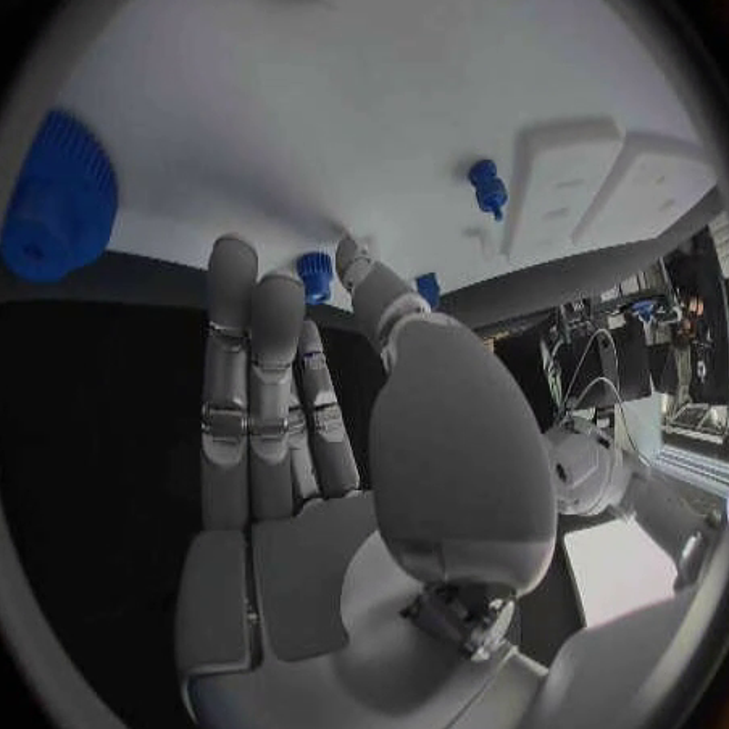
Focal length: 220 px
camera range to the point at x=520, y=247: 14.0 cm
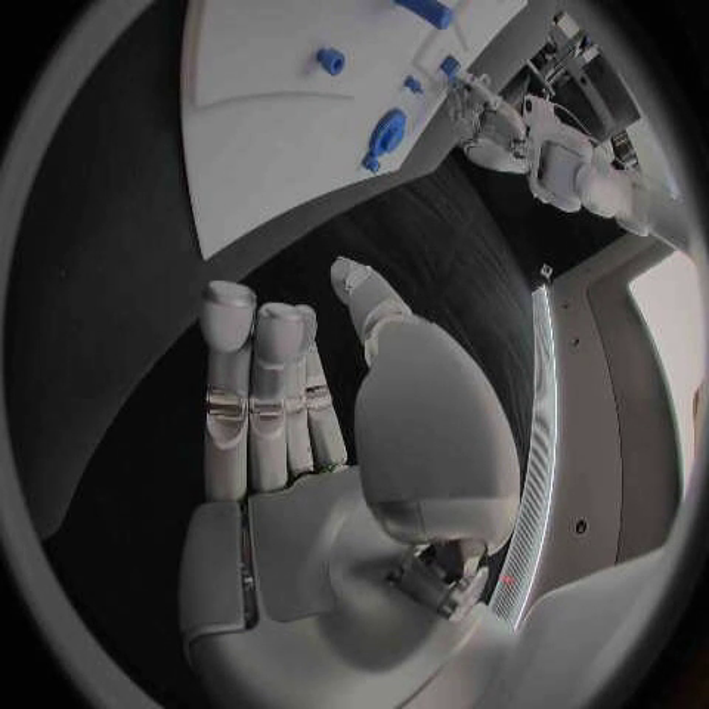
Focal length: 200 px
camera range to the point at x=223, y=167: 9.7 cm
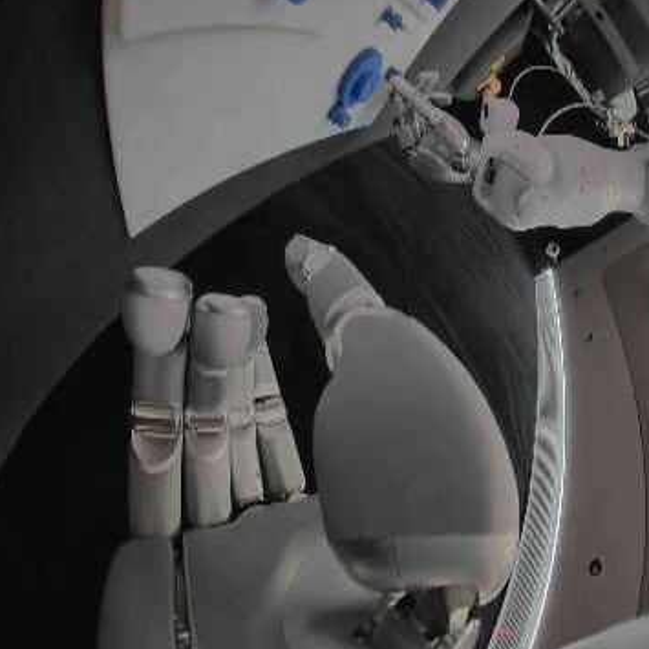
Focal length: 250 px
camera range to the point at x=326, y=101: 22.2 cm
